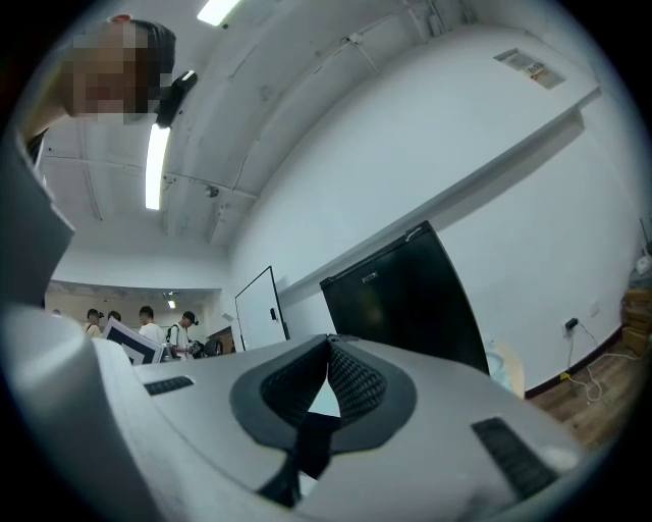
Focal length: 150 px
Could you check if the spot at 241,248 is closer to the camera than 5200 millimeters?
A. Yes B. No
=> A.
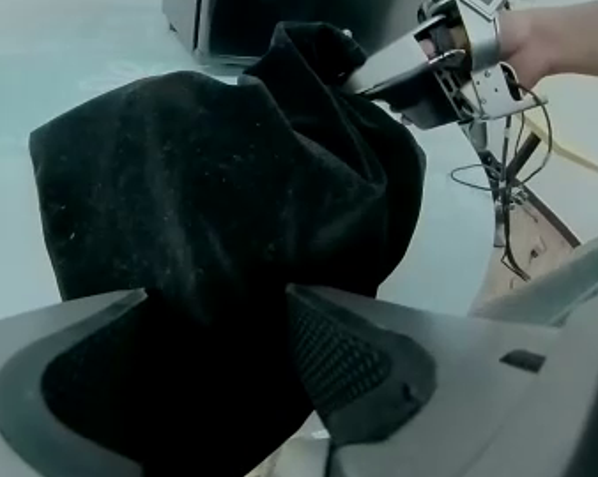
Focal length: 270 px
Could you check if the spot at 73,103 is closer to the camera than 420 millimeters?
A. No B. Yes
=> B.
